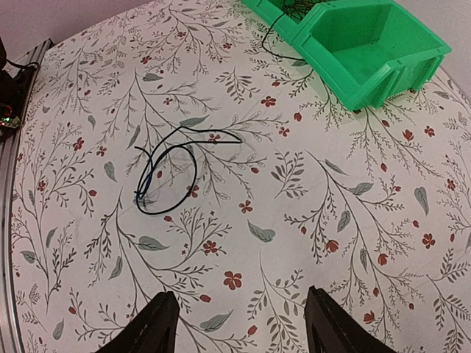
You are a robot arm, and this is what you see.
The TCP must translate sideways to align with the green bin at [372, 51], by 21 centimetres right.
To be level with the green bin, the gripper must still advance 30 centimetres.
